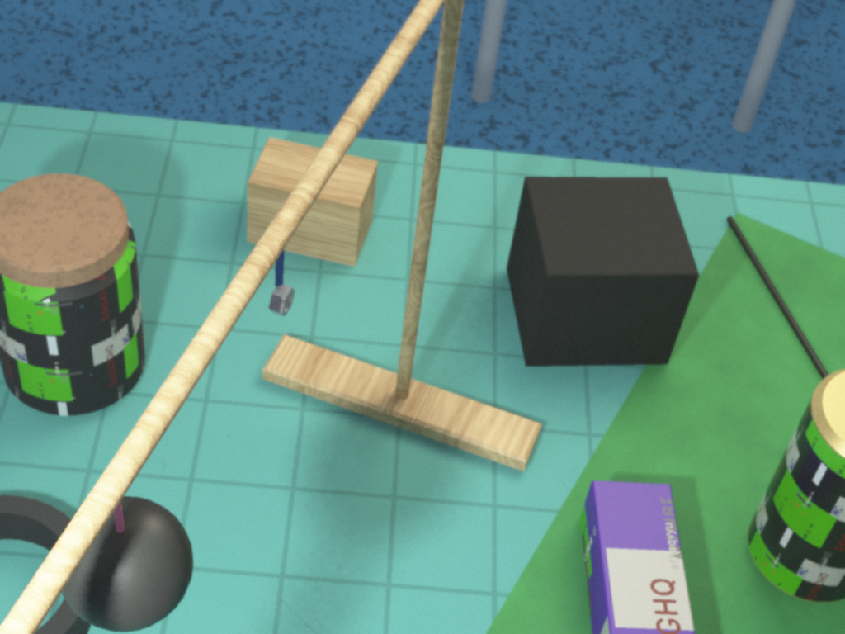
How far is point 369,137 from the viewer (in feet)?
6.120

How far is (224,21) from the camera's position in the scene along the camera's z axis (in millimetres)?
2012

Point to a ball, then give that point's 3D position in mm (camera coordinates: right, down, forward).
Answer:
[133, 570], at (-82, 72, 385)

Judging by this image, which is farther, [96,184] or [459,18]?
[96,184]

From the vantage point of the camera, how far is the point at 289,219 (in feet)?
1.454

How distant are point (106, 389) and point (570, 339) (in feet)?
0.874

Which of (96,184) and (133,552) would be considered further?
(96,184)

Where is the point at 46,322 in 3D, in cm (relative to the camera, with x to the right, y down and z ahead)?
(-19.2, 0.3, 69.1)

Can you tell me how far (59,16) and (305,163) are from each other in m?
1.280

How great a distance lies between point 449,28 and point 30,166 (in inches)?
16.04

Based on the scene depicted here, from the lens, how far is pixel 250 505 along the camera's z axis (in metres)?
0.727

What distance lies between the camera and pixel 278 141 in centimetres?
84.9

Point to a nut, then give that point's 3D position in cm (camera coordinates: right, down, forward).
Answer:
(281,300), at (-4.8, -0.6, 45.8)

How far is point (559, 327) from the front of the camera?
0.785 m

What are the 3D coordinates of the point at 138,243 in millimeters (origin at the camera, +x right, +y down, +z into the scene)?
(-178, -46, 851)

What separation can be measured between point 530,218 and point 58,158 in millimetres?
324

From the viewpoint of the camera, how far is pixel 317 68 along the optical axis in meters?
1.957

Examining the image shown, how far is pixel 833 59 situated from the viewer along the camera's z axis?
2.095 m

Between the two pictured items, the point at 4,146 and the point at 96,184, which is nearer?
the point at 96,184
